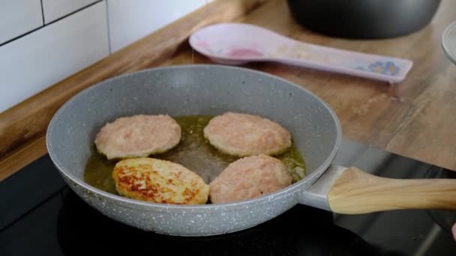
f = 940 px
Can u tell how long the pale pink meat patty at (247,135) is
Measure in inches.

About 3.4in.

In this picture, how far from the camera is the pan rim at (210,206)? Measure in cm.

Its depth is about 76.2cm.

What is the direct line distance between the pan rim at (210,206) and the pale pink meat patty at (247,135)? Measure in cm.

Around 18.1cm, point to point.

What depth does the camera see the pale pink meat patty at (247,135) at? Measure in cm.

Approximately 93.1cm.

